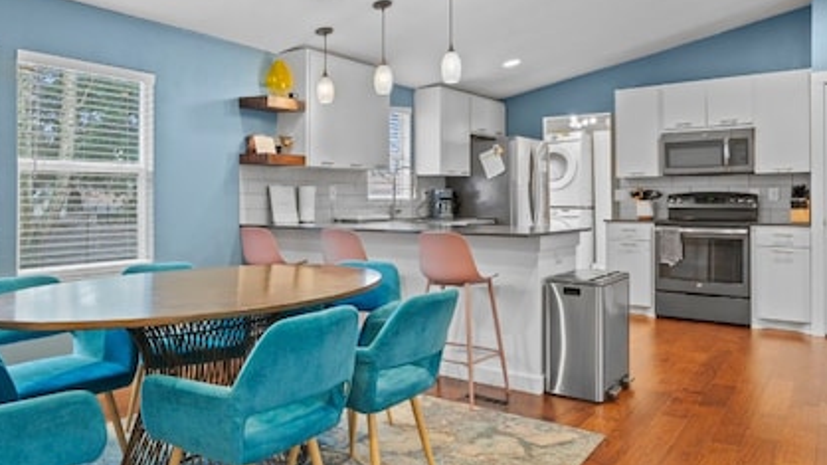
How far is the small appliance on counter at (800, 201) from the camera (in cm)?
553.1
